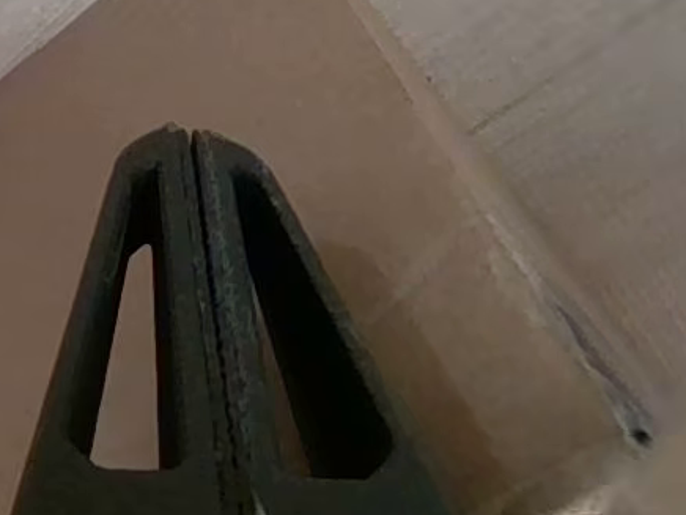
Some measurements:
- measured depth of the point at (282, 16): 6.7 inches.
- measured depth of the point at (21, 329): 6.4 inches.
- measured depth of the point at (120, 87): 7.2 inches.
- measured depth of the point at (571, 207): 11.7 inches.
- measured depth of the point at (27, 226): 6.9 inches.
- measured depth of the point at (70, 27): 8.0 inches.
